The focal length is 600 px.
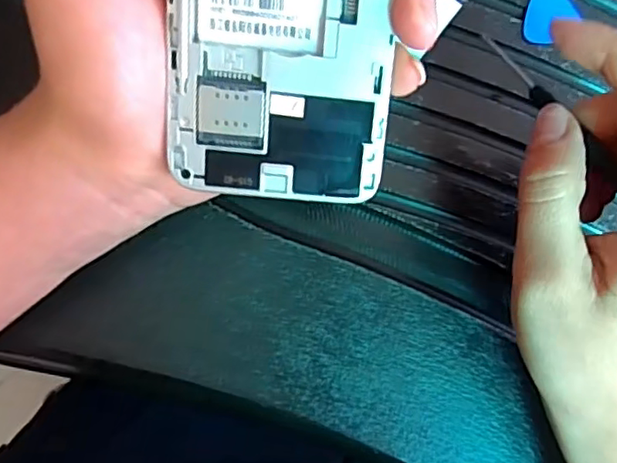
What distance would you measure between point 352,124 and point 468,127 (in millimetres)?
120

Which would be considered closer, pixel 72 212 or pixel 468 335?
pixel 72 212

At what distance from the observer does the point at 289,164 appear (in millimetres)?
178

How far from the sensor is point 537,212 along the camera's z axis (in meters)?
0.178

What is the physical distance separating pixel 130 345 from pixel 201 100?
137mm

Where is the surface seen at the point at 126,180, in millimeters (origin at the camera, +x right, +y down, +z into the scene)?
(-52, -15, 185)

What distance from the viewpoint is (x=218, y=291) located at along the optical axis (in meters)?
0.268

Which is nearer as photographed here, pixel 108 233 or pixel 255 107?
pixel 255 107

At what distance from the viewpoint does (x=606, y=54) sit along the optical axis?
0.564ft

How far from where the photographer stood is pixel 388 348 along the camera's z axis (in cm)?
26.5

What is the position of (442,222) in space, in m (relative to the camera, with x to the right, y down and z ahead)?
(0.062, -0.004, 0.272)

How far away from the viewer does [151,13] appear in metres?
0.164

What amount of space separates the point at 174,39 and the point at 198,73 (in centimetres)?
1.0

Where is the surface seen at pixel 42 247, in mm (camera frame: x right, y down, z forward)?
(-82, 5, 203)

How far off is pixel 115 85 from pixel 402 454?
190 millimetres

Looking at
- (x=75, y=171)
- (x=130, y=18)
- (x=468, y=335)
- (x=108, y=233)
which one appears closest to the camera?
(x=130, y=18)

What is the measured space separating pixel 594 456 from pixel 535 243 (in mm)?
81

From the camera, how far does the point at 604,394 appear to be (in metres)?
0.183

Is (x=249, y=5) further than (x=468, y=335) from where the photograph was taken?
No

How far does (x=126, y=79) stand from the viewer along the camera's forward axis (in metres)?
0.167

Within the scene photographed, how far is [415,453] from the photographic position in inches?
10.31

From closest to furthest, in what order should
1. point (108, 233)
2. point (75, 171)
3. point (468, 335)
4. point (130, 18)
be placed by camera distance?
point (130, 18) → point (75, 171) → point (108, 233) → point (468, 335)

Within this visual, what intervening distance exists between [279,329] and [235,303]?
0.073 feet
